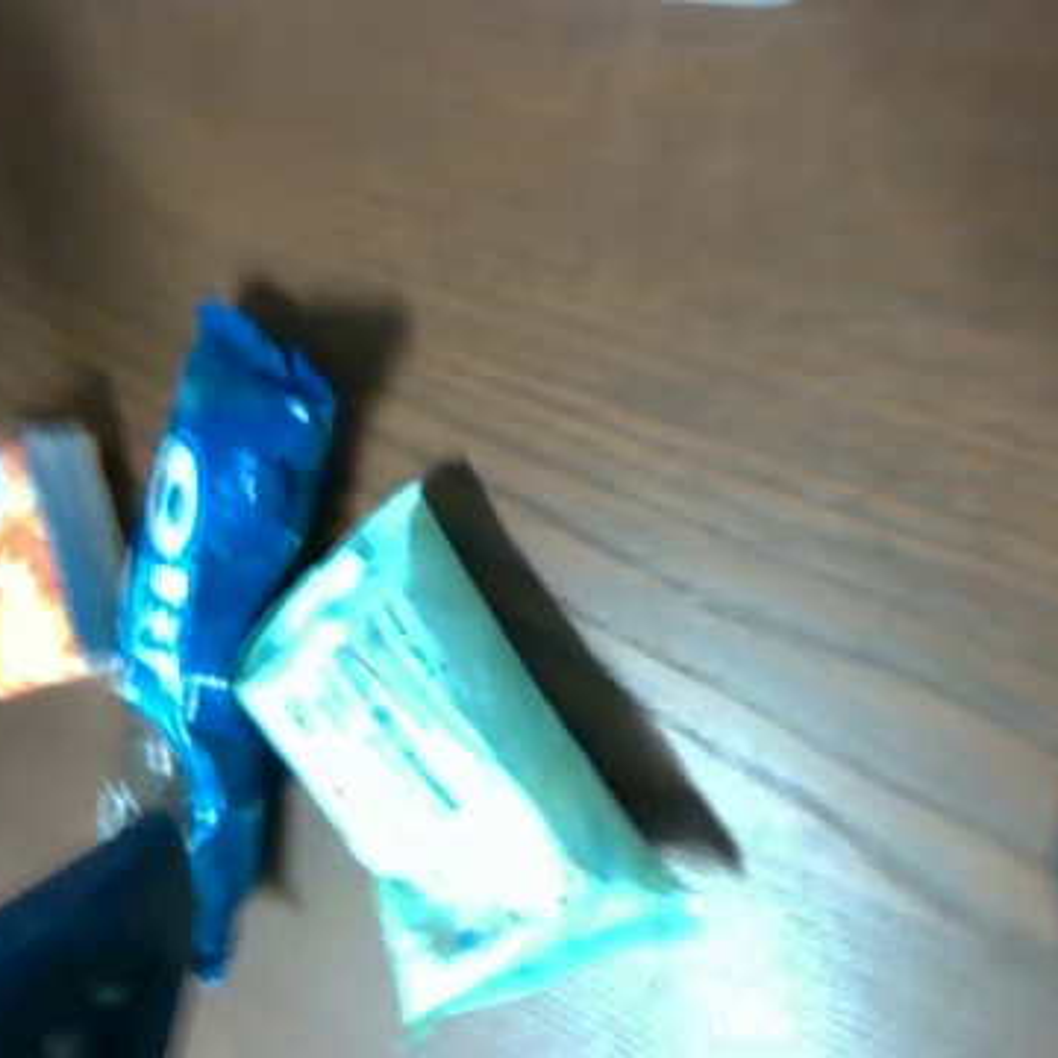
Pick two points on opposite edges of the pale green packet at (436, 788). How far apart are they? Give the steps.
Actual size ≈ 11.1 cm
Edges: (303, 583), (558, 974)
Size in the image = √((558 - 303)² + (974 - 583)²) = 467 px
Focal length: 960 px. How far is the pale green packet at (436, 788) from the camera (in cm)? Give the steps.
Distance from the camera = focal length × actual size / size in the image = 960 × 11.1 / 467 = 22.8 cm
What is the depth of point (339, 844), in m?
0.278
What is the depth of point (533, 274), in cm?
23.4
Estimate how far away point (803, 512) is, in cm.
21.4
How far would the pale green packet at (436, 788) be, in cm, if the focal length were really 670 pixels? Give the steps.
Distance from the camera = focal length × actual size / size in the image = 670 × 11.1 / 467 = 15.9 cm
